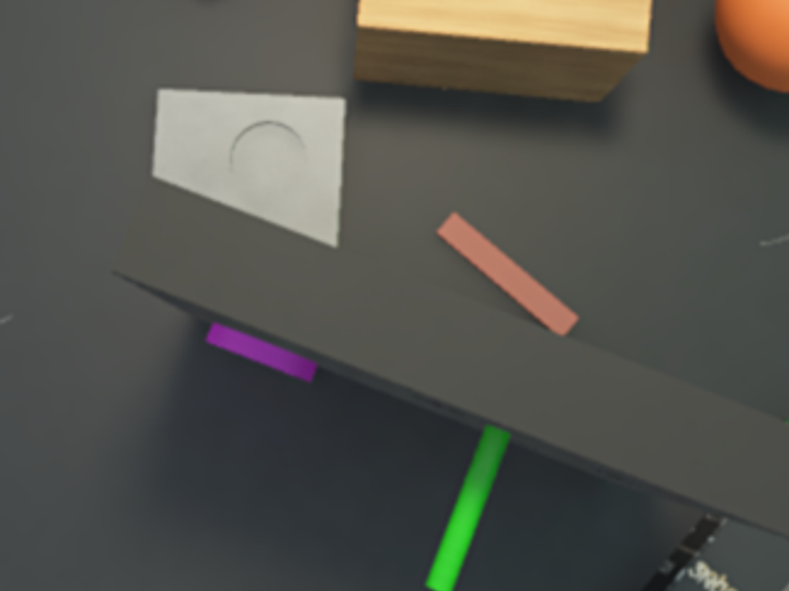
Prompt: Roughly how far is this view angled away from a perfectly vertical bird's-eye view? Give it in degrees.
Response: 7°.

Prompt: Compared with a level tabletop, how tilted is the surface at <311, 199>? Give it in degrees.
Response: 0°.

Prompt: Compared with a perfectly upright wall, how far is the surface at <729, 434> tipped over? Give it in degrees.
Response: 90°.

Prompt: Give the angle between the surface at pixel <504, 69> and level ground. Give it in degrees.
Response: 90°.

